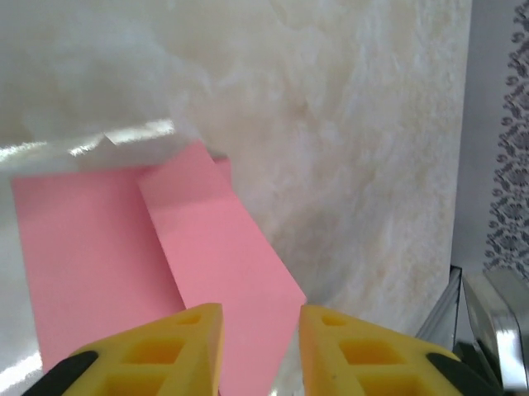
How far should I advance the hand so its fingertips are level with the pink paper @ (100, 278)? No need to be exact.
3 cm

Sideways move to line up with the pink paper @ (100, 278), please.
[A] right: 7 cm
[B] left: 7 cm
[B] left: 7 cm

